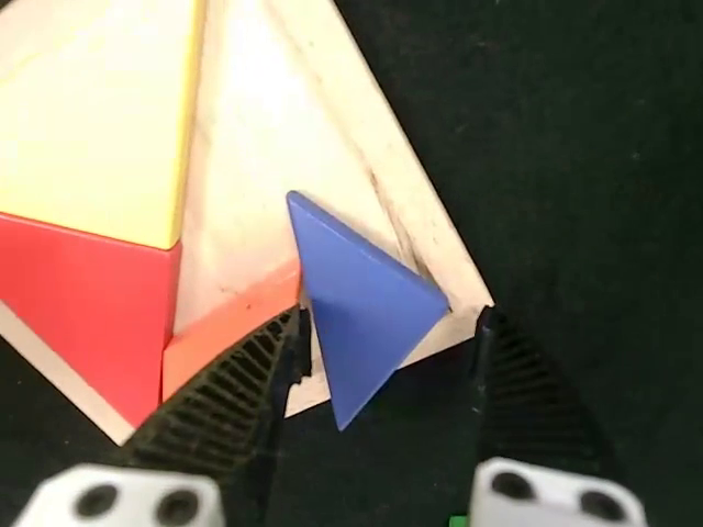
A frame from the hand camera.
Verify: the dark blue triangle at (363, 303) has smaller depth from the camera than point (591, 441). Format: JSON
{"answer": false}
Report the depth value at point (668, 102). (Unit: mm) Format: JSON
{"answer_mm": 116}
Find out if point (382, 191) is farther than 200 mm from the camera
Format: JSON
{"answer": false}
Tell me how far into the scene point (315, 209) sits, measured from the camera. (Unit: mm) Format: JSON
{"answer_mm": 126}
